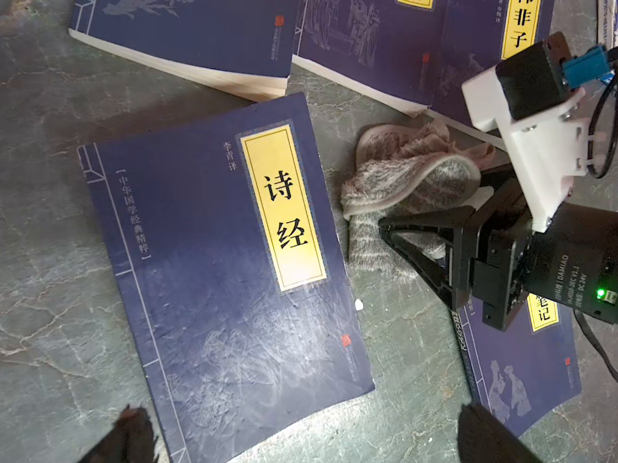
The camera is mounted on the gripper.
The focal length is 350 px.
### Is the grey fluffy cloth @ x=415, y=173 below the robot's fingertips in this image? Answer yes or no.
No.

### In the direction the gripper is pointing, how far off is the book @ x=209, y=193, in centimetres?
Roughly 12.8 cm.

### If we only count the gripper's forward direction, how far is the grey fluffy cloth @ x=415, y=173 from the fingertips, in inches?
Roughly 7.5 in.

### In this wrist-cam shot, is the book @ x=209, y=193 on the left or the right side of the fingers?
Left.

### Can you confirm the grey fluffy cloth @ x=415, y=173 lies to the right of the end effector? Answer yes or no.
Yes.

